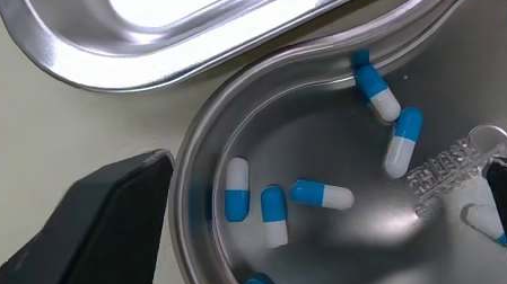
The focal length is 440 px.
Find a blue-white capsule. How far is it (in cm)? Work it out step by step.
Location: (405, 134)
Endpoints: (392, 177), (414, 107)
Size in the image = √((414 − 392)² + (177 − 107)²) = 73 px
Actual size ≈ 2.4 cm
Distance = focal length × actual size ÷ size in the image = 440 × 2.4 ÷ 73 = 14.5 cm
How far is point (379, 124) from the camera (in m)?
0.147
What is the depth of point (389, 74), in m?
0.149
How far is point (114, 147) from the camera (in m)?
0.155
